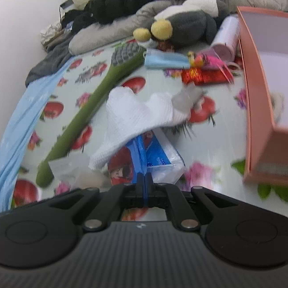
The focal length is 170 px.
From the camera's viewpoint, the closer of the orange box near column 259, row 93 and the white bottle near column 227, row 37 is the orange box.
Measured point to point, the orange box near column 259, row 93 and the tissue pack near column 157, row 154 are 14 centimetres apart.
The z-distance from the camera to the tissue pack near column 157, row 154 is 19 centimetres.
The camera's distance to the surface at column 224, row 108 comes out to 26 centimetres.
The estimated depth of the surface at column 91, row 221 from the camera is 6 centimetres.
Seen from the camera, the surface at column 38, row 160 lies at a depth of 34 centimetres.
Between the surface at column 213, row 49 and the surface at column 3, row 160, the one lying at greater depth is the surface at column 3, row 160.
